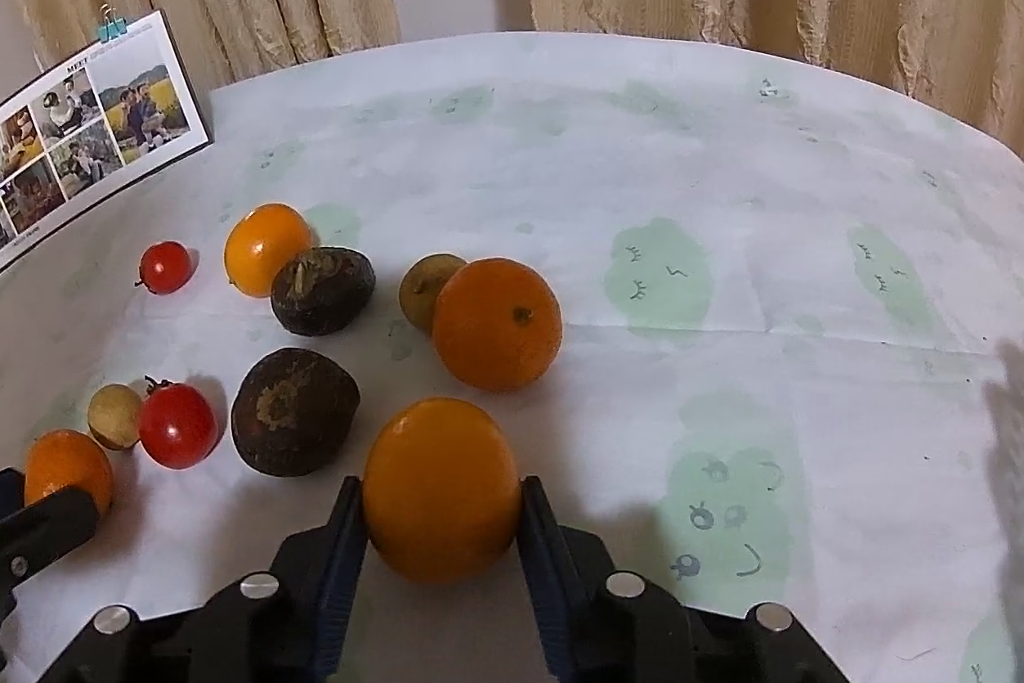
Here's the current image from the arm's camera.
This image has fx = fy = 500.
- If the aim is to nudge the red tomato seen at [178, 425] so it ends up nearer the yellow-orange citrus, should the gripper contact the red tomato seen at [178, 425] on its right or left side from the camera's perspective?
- left
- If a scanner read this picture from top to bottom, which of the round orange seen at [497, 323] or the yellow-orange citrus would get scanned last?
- the yellow-orange citrus
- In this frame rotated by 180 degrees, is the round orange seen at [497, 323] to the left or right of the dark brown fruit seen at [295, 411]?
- left
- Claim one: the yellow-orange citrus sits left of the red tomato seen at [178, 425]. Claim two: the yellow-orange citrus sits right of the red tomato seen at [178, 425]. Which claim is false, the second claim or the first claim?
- the first claim
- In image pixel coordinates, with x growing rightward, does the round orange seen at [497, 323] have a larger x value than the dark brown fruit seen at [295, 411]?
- yes
